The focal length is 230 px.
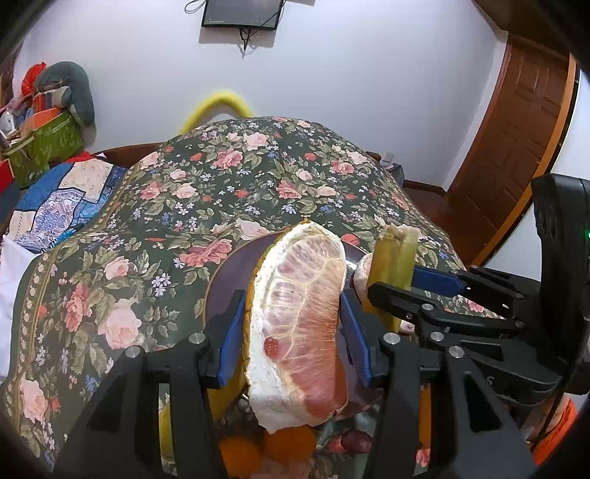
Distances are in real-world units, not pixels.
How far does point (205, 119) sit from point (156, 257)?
4.007ft

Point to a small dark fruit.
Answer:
[356, 441]

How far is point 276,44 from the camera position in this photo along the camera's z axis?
2.994ft

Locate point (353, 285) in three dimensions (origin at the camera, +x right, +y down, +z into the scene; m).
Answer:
(0.060, 0.049, 0.226)

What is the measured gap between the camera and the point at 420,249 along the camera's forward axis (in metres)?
0.309

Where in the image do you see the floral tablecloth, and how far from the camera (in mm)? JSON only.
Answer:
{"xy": [257, 184], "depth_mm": 391}

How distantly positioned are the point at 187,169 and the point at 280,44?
1069 mm

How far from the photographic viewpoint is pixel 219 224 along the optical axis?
1.043ft

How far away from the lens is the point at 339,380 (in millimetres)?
94

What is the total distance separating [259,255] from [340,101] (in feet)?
4.572

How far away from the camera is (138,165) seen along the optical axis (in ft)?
1.404

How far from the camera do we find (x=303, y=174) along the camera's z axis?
45.3cm

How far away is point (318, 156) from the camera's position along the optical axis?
50.1 cm

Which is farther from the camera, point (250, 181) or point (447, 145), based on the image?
point (447, 145)

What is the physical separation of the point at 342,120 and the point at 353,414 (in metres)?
1.555

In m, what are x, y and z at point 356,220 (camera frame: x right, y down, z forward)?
(0.095, -0.027, 0.347)

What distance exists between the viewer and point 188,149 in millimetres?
449

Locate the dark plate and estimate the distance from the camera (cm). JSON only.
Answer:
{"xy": [235, 272], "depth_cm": 20.7}

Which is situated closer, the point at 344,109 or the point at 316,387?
the point at 316,387

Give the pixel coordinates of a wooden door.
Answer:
(516, 147)

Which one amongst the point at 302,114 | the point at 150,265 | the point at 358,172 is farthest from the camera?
the point at 302,114

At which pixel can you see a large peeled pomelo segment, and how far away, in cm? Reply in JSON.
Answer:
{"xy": [302, 324], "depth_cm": 10.0}
